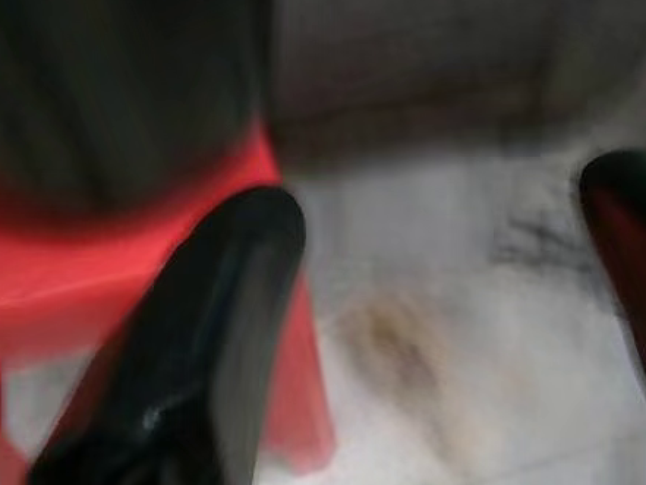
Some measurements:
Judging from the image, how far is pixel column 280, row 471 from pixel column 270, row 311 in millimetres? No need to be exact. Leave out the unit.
692
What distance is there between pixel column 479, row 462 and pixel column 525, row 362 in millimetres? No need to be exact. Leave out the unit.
153
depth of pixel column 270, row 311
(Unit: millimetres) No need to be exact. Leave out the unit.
80
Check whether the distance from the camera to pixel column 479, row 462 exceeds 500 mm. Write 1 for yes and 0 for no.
1
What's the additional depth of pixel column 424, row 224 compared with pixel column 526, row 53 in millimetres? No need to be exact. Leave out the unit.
140
